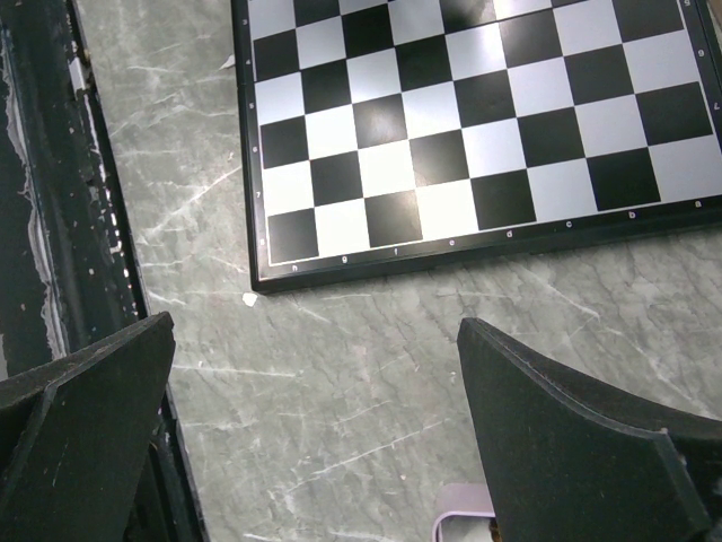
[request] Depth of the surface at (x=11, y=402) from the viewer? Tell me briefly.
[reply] Seen from the camera, the surface at (x=11, y=402) lies at a depth of 0.078 meters.
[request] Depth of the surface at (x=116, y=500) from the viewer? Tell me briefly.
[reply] Seen from the camera, the surface at (x=116, y=500) lies at a depth of 0.109 meters.
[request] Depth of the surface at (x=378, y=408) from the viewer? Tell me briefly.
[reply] Seen from the camera, the surface at (x=378, y=408) lies at a depth of 0.294 meters.
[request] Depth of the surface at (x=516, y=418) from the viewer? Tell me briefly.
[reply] Seen from the camera, the surface at (x=516, y=418) lies at a depth of 0.103 meters.
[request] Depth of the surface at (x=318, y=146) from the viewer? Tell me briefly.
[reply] Seen from the camera, the surface at (x=318, y=146) lies at a depth of 0.310 meters.
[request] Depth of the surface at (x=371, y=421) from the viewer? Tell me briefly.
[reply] Seen from the camera, the surface at (x=371, y=421) lies at a depth of 0.293 meters.
